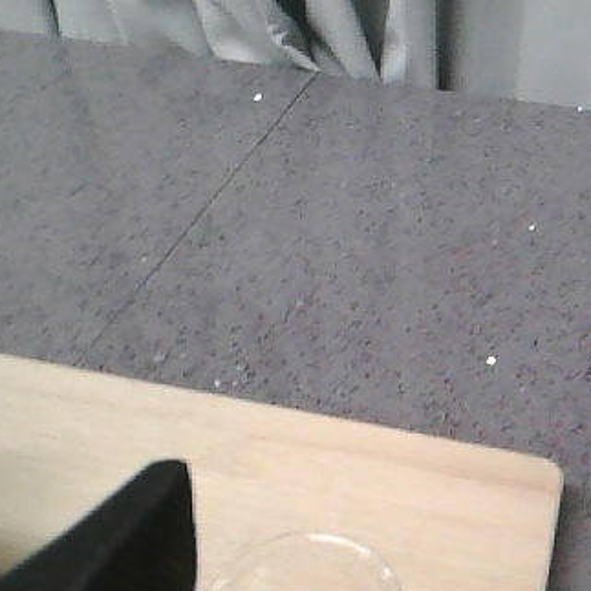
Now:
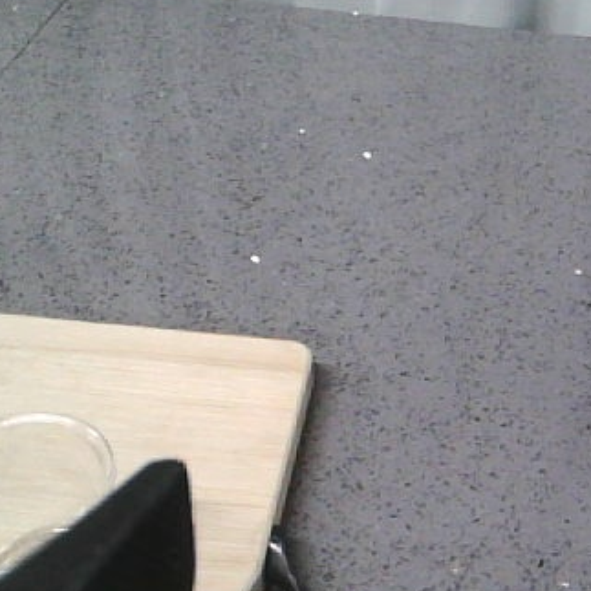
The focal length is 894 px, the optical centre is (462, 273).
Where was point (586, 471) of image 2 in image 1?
out of view
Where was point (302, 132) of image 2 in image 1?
[532, 229]
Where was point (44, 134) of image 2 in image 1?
[286, 219]
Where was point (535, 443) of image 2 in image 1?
out of view
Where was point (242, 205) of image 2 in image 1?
[475, 303]
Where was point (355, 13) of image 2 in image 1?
[580, 108]
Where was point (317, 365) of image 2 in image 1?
[565, 485]
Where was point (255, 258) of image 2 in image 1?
[491, 360]
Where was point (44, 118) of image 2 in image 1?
[286, 203]
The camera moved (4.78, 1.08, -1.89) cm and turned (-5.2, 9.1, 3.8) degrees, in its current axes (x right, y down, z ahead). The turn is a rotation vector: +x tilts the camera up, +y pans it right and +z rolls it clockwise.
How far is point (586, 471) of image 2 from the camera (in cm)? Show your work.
In image 1: out of view, so can't triangulate
Depth by eye ≈ 34.8 cm
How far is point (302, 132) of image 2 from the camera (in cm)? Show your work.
In image 1: (532, 229)
Lens distortion: small
With the camera's turn undone = (532, 229) rotated by (5.2, -9.1, -3.8) degrees = (384, 147)
Disparity in x = 384 − 302 = 82 px
Pixels from centre = 384 − 462 = -78 px
Depth = (focal length × move right − pixels from centre × move ahead) / disparity = (894 × 4.78 − (-78) × (-1.89)) / 82 = (4273.32 − 147.42) / 82 = 4125.9 / 82 = 50.3 cm
